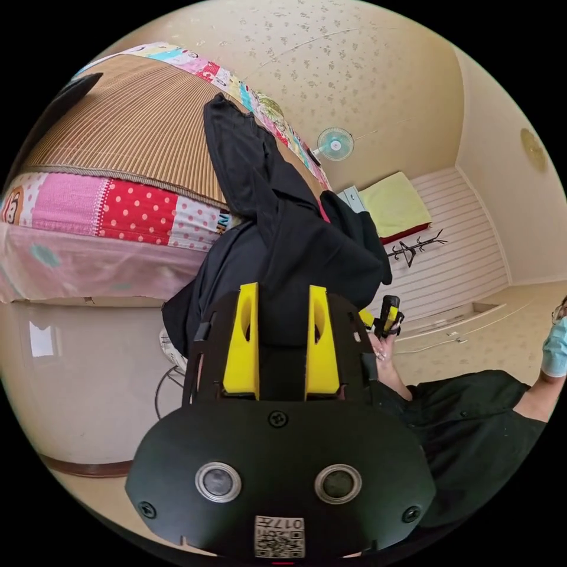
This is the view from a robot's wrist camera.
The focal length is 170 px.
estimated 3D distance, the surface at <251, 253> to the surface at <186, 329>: 346 mm
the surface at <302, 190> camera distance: 556 mm
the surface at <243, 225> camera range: 348 mm
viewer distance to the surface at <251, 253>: 308 mm
